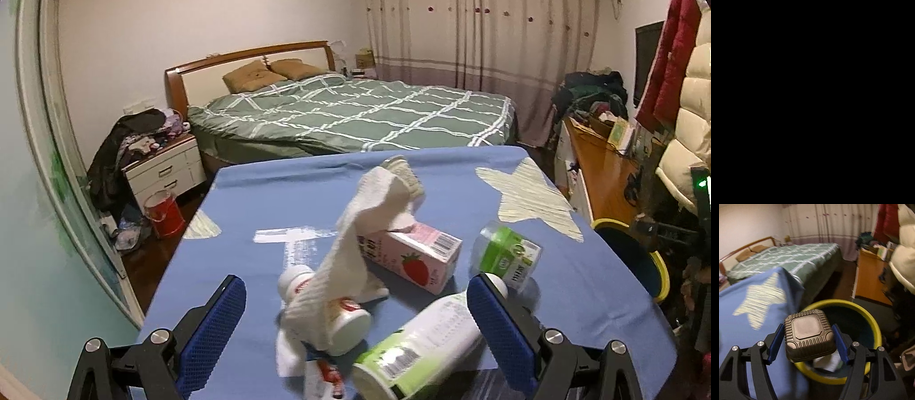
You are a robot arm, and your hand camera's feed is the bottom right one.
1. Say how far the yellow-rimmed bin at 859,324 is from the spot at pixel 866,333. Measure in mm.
41 mm
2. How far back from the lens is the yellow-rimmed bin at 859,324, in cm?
27.2 cm
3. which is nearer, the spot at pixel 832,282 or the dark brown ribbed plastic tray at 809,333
the dark brown ribbed plastic tray at 809,333
